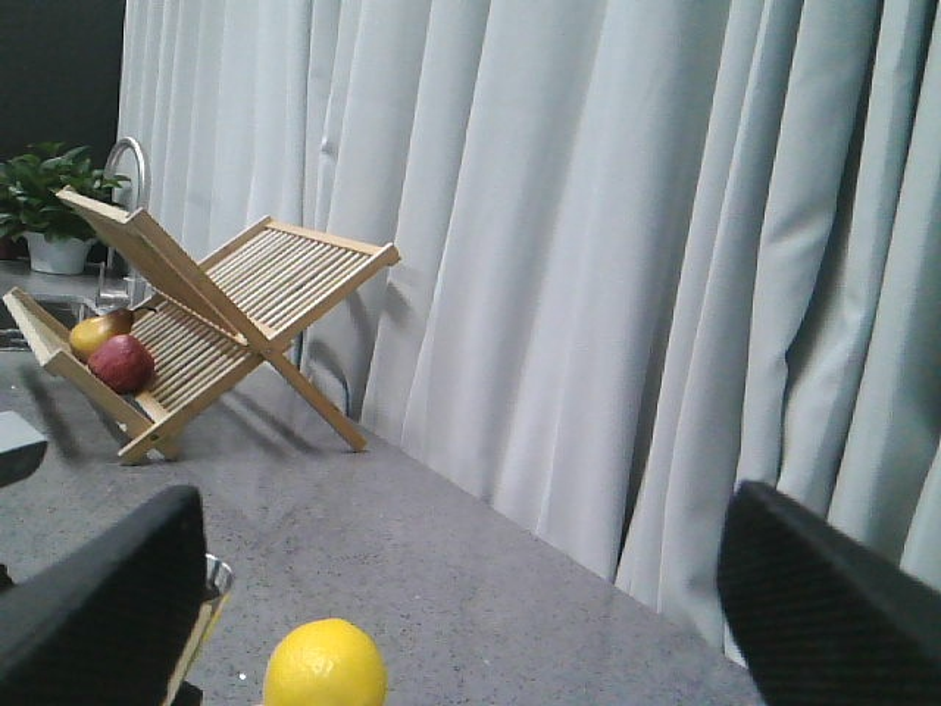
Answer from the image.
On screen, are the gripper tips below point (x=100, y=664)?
no
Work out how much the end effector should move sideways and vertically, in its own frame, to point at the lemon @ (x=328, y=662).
7.3 centimeters left / 21.6 centimeters down
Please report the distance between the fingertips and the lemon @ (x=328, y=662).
29.8 centimeters
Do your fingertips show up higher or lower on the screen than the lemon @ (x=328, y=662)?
higher
